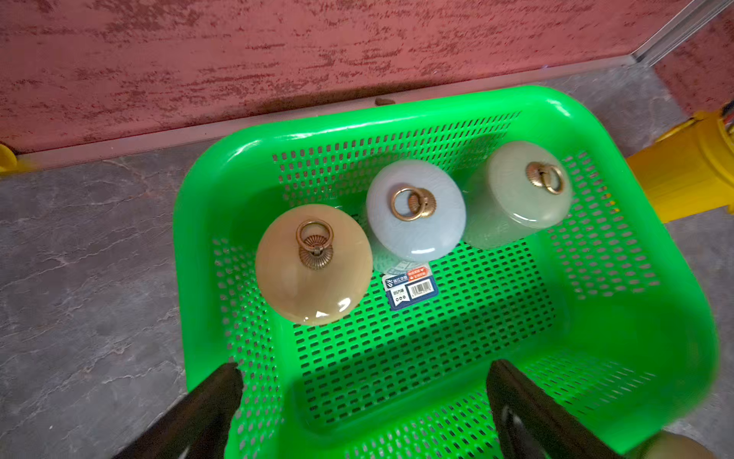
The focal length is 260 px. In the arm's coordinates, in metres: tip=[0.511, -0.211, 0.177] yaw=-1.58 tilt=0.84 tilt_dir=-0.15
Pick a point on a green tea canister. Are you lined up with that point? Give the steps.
Green tea canister: at (516, 195)
Spot straight below the gripper: (337, 348)
Offset right in the image ≈ 0.139 m
Offset up in the image ≈ 0.113 m
Image right, in the arm's axes = (cos(yaw), sin(yaw)) = (cos(-1.58), sin(-1.58)) = (-0.009, -1.000)
Image up, in the arm's axes = (-sin(yaw), cos(yaw)) = (1.000, -0.009)
Move = offset right × image right + offset up × image up = 0.139 × (-0.009, -1.000) + 0.113 × (1.000, -0.009) = (0.112, -0.140) m
Goal = tip + move = (0.511, -0.211) + (0.112, -0.140) = (0.623, -0.351) m
Distance to move = √(0.112² + (-0.140)²) = 0.179 m
Lined up (within 0.02 m)? 0.179 ≥ 0.02, so no
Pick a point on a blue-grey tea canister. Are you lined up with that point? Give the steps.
Blue-grey tea canister: at (415, 222)
Spot straight below the gripper: (337, 348)
Offset right in the image ≈ 0.048 m
Offset up in the image ≈ 0.083 m
Image right, in the arm's axes = (cos(yaw), sin(yaw)) = (cos(-1.58), sin(-1.58)) = (-0.009, -1.000)
Image up, in the arm's axes = (-sin(yaw), cos(yaw)) = (1.000, -0.009)
Move = offset right × image right + offset up × image up = 0.048 × (-0.009, -1.000) + 0.083 × (1.000, -0.009) = (0.083, -0.049) m
Goal = tip + move = (0.511, -0.211) + (0.083, -0.049) = (0.594, -0.260) m
Distance to move = √(0.083² + (-0.049)²) = 0.096 m
Lined up (within 0.02 m)? 0.096 ≥ 0.02, so no
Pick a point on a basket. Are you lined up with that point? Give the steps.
Basket: at (397, 119)
Spot straight below the gripper: (337, 348)
Offset right in the image ≈ 0.037 m
Offset up in the image ≈ 0.167 m
Image right, in the arm's axes = (cos(yaw), sin(yaw)) = (cos(-1.58), sin(-1.58)) = (-0.009, -1.000)
Image up, in the arm's axes = (-sin(yaw), cos(yaw)) = (1.000, -0.009)
Move = offset right × image right + offset up × image up = 0.037 × (-0.009, -1.000) + 0.167 × (1.000, -0.009) = (0.167, -0.039) m
Goal = tip + move = (0.511, -0.211) + (0.167, -0.039) = (0.678, -0.250) m
Distance to move = √(0.167² + (-0.039)²) = 0.171 m
Lined up (within 0.02 m)? 0.171 ≥ 0.02, so no
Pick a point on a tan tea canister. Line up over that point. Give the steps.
Tan tea canister: at (314, 274)
Spot straight below the gripper: (337, 348)
Offset right in the image ≈ -0.022 m
Offset up in the image ≈ 0.046 m
Image right, in the arm's axes = (cos(yaw), sin(yaw)) = (cos(-1.58), sin(-1.58)) = (-0.009, -1.000)
Image up, in the arm's axes = (-sin(yaw), cos(yaw)) = (1.000, -0.009)
Move = offset right × image right + offset up × image up = -0.022 × (-0.009, -1.000) + 0.046 × (1.000, -0.009) = (0.046, 0.022) m
Goal = tip + move = (0.511, -0.211) + (0.046, 0.022) = (0.557, -0.189) m
Distance to move = √(0.046² + 0.022²) = 0.051 m
Lined up before moving (within 0.02 m)? 0.051 ≥ 0.02, so no
